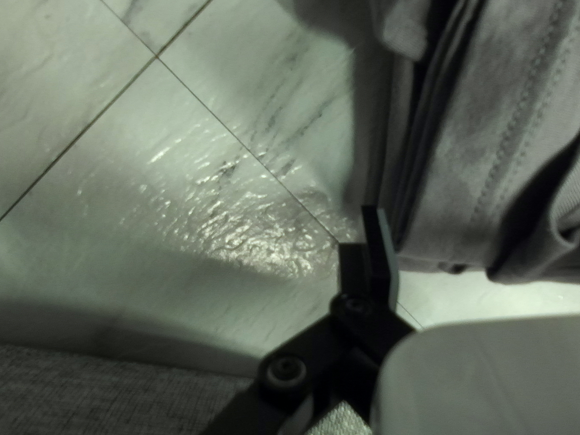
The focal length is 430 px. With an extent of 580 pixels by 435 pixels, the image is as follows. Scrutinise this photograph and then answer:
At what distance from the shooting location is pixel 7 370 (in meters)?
0.150

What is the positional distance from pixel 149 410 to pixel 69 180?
8.1 centimetres

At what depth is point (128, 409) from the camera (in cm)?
13.9

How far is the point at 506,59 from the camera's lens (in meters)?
0.117

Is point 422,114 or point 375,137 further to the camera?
point 375,137

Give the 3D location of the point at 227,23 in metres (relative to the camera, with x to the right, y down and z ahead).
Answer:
(-0.019, -0.061, 0.140)

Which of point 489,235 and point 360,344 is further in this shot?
point 489,235

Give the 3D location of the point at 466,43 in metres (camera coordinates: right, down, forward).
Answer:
(0.050, -0.049, 0.120)

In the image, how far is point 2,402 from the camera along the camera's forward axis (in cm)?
13.7

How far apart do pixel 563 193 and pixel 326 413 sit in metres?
0.095

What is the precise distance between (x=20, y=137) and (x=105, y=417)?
3.69 inches

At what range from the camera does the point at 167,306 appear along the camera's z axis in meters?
0.173

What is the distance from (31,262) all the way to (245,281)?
0.077 m

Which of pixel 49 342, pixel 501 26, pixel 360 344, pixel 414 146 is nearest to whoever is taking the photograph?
pixel 360 344

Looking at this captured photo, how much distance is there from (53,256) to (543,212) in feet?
0.552

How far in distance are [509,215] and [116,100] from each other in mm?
133

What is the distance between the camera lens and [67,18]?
13.9 cm

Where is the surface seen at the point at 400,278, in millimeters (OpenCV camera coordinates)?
(45, 25, 173)

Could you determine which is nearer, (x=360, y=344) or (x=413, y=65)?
(x=360, y=344)

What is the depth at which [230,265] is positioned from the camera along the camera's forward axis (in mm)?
168

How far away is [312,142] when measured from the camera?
0.154 m

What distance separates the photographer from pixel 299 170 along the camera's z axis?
157 millimetres

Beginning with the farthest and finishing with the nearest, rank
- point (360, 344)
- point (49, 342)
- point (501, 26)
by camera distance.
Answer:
point (49, 342)
point (501, 26)
point (360, 344)
